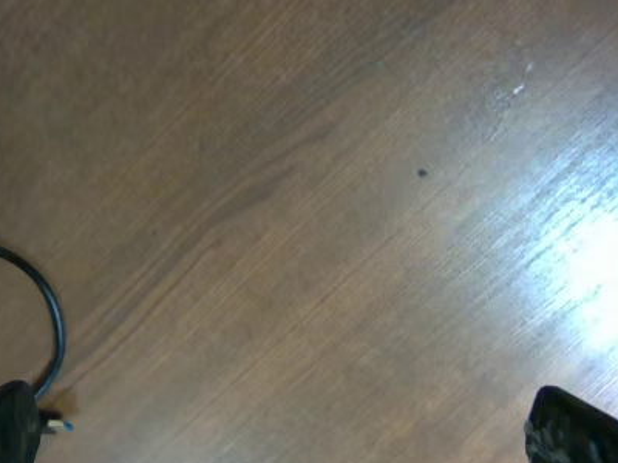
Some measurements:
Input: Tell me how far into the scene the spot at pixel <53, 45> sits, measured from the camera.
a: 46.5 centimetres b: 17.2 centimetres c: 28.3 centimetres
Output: c
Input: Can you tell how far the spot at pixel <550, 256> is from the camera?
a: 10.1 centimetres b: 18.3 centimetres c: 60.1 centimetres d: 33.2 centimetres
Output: d
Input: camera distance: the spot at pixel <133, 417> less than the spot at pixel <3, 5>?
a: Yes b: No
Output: b
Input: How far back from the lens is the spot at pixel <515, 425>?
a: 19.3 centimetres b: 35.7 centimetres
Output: b
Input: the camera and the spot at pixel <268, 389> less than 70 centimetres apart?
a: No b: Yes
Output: b
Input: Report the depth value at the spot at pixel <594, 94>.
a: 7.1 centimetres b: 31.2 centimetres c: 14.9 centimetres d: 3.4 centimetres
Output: b
